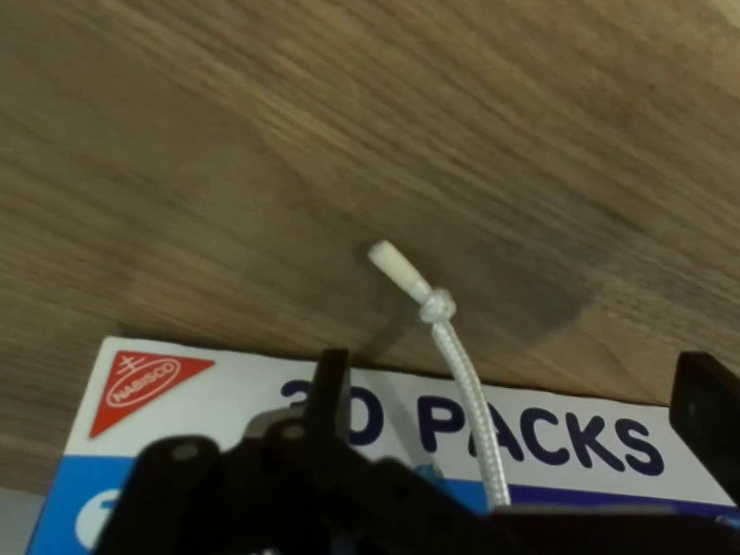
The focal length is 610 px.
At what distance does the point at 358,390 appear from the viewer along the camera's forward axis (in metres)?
0.195

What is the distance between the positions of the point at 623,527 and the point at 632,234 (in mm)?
92

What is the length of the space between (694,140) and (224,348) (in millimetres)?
151

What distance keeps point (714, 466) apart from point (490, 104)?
0.320 ft

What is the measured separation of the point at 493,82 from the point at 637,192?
0.050m

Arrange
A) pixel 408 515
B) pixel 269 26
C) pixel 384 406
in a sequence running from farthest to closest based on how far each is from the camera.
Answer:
1. pixel 384 406
2. pixel 269 26
3. pixel 408 515

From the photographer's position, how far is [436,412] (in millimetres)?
197

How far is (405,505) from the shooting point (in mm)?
87

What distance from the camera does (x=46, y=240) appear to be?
17.1 centimetres

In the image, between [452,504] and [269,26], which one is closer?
[452,504]

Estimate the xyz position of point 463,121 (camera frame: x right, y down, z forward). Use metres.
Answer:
(0.021, -0.036, 0.139)

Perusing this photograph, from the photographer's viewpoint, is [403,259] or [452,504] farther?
[403,259]

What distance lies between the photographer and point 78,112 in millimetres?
142

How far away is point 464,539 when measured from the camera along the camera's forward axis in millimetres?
79

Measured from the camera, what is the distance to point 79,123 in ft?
0.472

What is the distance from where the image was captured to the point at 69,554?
0.476ft

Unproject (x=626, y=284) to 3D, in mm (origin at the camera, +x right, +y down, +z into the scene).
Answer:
(76, 2, 175)

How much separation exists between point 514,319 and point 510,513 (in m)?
0.099

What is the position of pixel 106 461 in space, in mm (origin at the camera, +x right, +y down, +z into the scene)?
(-69, 49, 163)

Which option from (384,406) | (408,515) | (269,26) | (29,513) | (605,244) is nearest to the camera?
(408,515)

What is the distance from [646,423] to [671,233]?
0.085m

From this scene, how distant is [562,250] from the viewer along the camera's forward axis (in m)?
0.166
